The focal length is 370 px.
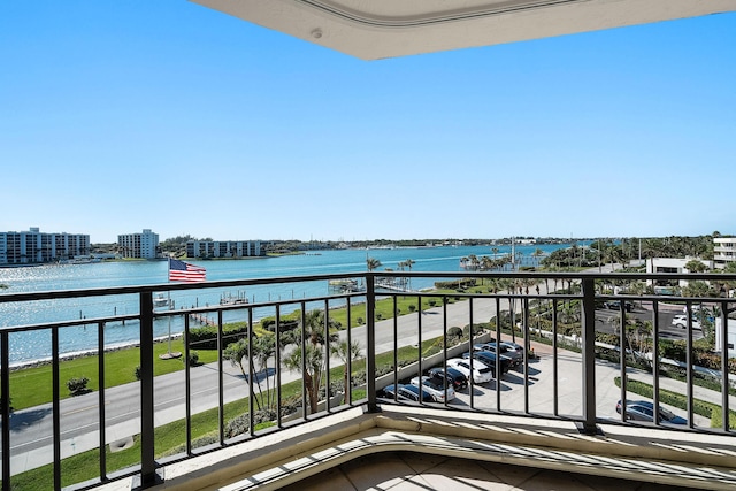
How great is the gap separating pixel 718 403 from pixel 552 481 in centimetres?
1874

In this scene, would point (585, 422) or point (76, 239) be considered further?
point (76, 239)

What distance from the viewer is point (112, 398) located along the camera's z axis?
21.1 meters

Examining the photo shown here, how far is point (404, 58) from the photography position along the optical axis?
2.45 m

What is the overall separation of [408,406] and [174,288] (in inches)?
59.9

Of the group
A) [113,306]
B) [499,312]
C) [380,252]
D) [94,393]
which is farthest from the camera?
[380,252]

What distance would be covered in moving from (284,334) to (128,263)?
49.1 feet

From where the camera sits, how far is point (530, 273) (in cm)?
194

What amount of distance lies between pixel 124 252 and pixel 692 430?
2955 cm

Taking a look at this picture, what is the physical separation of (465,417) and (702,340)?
93.5 feet

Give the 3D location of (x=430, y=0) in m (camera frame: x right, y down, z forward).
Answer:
(0.30, -1.18, 1.77)

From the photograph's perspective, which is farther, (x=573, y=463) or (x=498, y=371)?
(x=498, y=371)

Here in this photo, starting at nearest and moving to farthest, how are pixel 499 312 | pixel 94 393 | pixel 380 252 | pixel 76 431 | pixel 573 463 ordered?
pixel 573 463 < pixel 499 312 < pixel 76 431 < pixel 94 393 < pixel 380 252

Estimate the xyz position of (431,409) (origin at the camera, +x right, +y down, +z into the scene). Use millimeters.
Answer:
(387, 997, 2227)

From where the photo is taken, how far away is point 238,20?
6.30ft

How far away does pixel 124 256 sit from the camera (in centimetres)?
2517

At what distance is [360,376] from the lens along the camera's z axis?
2250 cm

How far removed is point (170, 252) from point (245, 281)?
26.0 m

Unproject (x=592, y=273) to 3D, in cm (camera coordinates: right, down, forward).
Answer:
(114, 14, 186)

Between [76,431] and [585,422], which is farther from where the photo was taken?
[76,431]

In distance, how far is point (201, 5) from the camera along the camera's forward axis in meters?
1.69

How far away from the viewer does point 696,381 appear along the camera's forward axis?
62.1 ft

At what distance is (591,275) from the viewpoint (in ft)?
6.10
